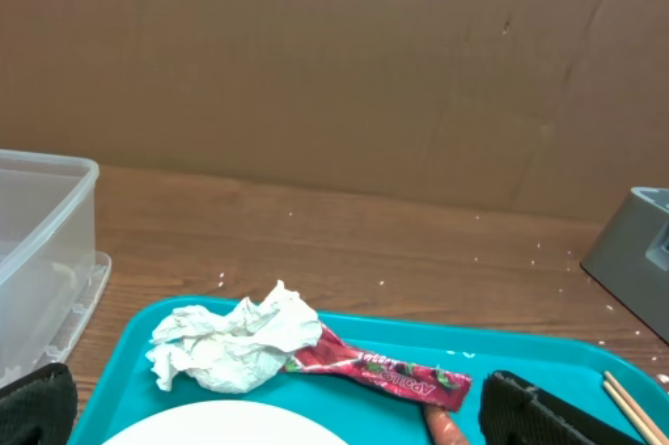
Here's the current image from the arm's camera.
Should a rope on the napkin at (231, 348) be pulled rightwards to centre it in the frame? Yes
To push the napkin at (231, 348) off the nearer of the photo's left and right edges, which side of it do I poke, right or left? Right
